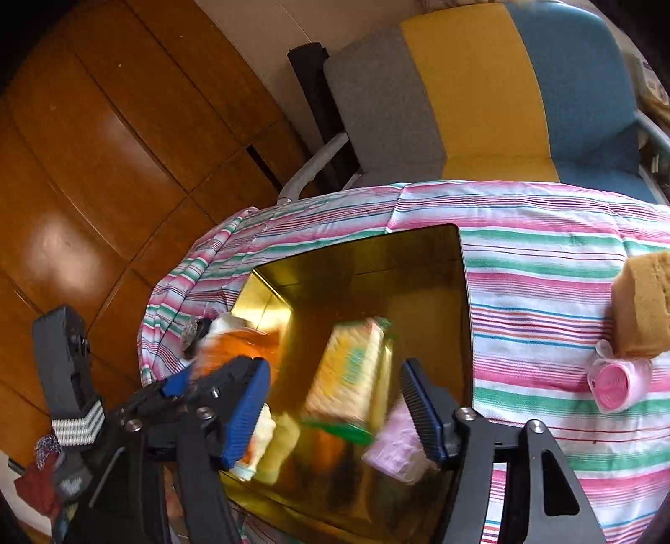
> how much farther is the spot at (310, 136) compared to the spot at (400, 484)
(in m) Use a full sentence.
The front-to-back separation from the spot at (400, 484) back to the spot at (310, 136) is 1.126 meters.
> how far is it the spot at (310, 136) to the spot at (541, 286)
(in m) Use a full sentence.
The distance of the spot at (310, 136) from the spot at (541, 286) is about 1.451 meters.
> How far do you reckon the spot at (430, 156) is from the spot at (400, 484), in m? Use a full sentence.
The spot at (430, 156) and the spot at (400, 484) sit about 0.914 meters from each other.
